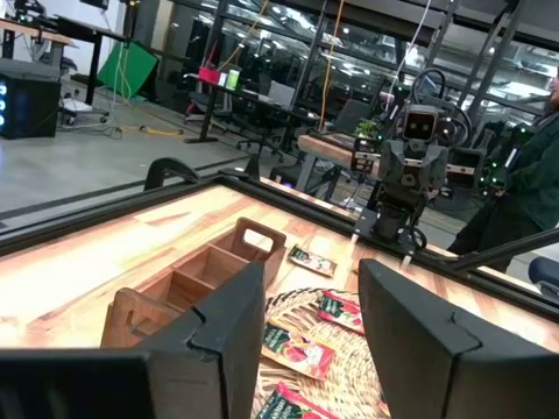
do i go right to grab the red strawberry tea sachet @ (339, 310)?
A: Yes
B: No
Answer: A
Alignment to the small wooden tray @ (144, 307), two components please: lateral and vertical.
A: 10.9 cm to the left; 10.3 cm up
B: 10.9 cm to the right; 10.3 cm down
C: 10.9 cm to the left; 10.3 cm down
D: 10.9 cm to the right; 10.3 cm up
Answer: C
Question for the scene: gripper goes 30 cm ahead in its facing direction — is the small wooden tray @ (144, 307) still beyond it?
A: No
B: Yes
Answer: A
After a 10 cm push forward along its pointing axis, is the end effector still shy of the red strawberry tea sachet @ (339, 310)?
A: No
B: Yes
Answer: B
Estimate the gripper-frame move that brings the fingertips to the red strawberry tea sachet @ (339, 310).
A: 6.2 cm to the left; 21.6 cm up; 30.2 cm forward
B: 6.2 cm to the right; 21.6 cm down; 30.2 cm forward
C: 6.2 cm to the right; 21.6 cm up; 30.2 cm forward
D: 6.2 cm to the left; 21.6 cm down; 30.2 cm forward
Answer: B
